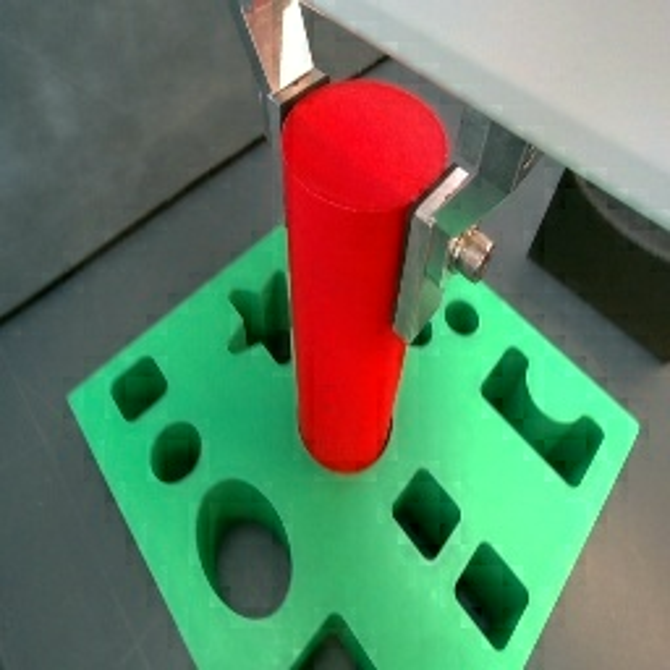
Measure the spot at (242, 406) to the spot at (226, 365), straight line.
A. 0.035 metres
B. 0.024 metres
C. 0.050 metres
B
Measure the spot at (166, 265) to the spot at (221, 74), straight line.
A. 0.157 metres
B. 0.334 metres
A
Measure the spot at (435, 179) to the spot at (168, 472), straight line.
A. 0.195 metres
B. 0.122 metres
A
